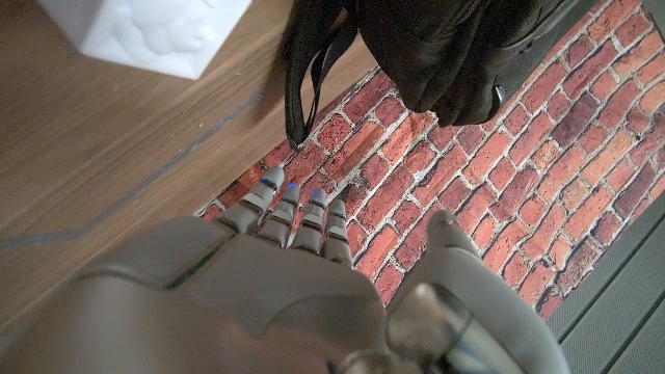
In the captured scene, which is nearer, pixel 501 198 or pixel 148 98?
pixel 148 98

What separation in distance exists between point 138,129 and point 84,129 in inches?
1.52

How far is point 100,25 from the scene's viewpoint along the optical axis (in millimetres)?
79

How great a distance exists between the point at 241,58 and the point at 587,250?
0.995m

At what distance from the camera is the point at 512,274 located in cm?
65.4

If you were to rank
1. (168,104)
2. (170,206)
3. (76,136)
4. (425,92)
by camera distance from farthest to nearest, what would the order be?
(170,206), (425,92), (168,104), (76,136)

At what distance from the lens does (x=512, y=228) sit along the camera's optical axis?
0.661 meters

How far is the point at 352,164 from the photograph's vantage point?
0.575 m

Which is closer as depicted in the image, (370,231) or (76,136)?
(76,136)

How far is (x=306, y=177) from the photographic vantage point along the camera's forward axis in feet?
1.825

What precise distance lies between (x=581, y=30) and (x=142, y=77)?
1.098m

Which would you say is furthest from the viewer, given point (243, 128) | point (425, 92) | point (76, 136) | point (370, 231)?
point (370, 231)

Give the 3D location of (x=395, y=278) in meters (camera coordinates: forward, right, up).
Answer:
(0.588, 0.150, -0.198)

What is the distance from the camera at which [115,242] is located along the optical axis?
0.363 m

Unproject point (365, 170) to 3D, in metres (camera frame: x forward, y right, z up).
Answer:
(0.580, 0.072, 0.056)

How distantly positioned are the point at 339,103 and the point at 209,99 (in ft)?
1.262

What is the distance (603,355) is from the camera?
109.2 cm

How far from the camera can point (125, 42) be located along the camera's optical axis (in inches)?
3.48

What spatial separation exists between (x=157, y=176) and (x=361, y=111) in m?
0.449

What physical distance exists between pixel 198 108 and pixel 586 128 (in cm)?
101.6

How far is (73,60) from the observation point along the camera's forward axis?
0.432ft

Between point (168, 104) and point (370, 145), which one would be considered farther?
point (370, 145)

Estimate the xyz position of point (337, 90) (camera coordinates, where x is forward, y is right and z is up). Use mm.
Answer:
(524, 2, 219)
